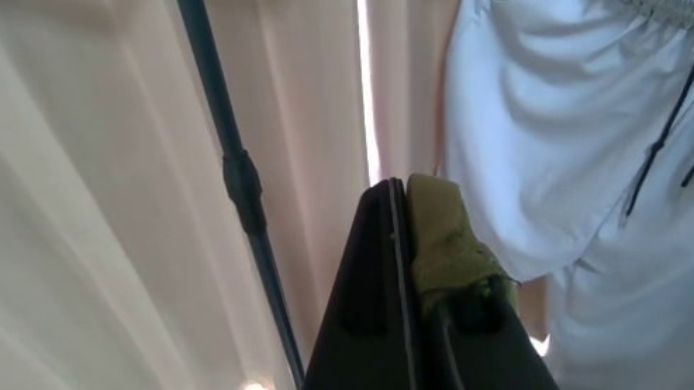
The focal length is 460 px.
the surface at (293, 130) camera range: 70.2 centimetres
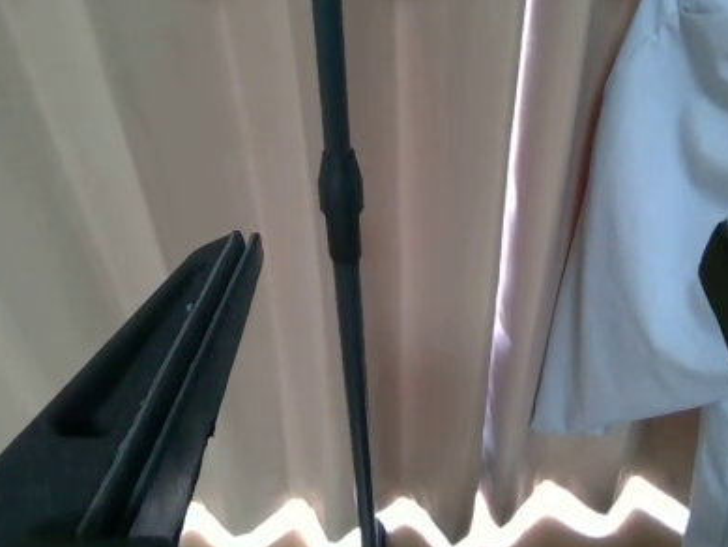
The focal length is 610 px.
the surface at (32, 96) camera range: 68.0 centimetres
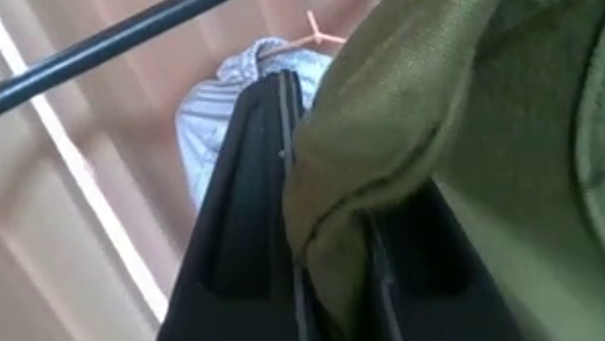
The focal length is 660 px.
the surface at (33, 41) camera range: 63.3 centimetres
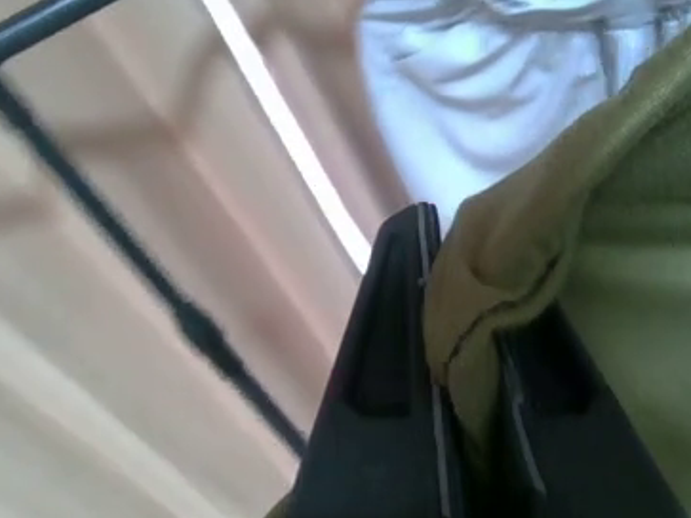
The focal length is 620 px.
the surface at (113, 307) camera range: 83.5 centimetres
